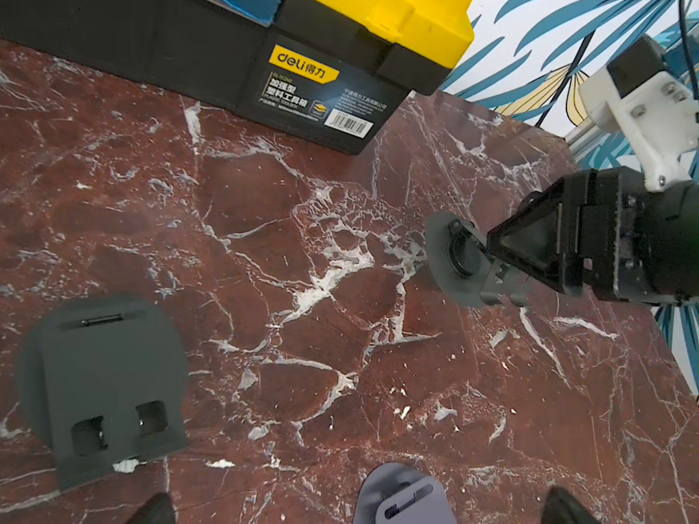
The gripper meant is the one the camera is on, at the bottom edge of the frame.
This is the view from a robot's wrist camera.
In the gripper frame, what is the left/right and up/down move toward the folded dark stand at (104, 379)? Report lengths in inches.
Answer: Move 5.2 in to the left and 2.6 in down.
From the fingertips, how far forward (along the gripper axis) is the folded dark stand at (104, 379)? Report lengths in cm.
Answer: About 11.5 cm, forward only.
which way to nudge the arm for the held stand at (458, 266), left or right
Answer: Confirmed: right.
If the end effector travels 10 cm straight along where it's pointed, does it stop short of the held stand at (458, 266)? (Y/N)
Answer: Y
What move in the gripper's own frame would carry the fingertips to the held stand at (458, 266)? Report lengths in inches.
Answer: In the end effector's own frame, reaching the held stand at (458, 266) takes a move of 3.3 in to the right, 3.3 in down and 10.5 in forward.
